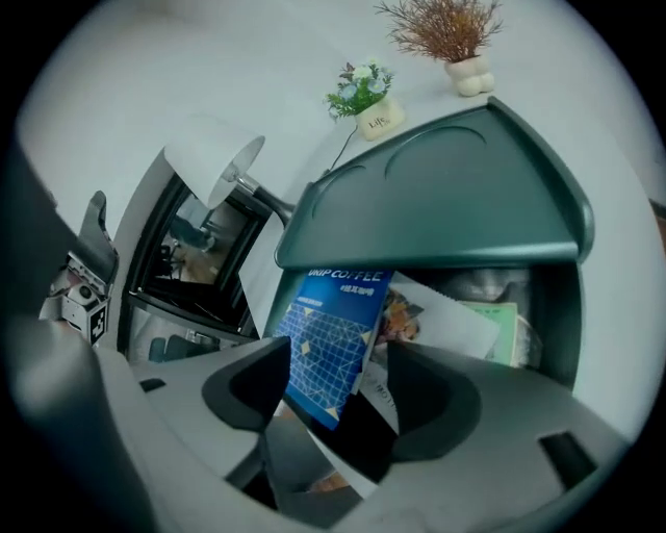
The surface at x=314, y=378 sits 102 mm from the camera.
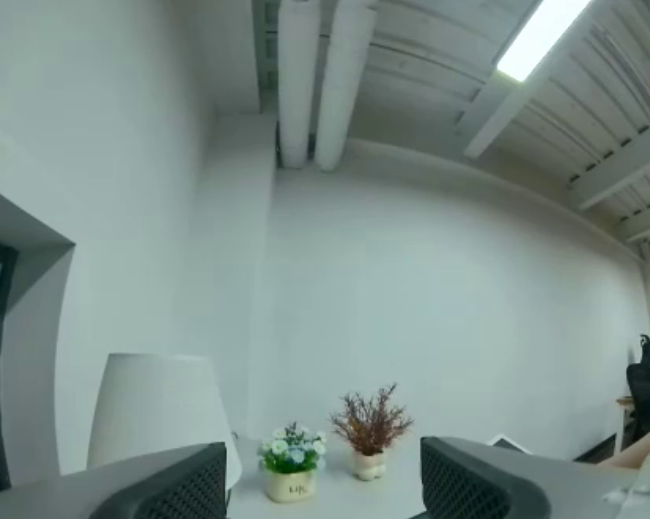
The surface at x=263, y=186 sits 1241 mm from the camera.
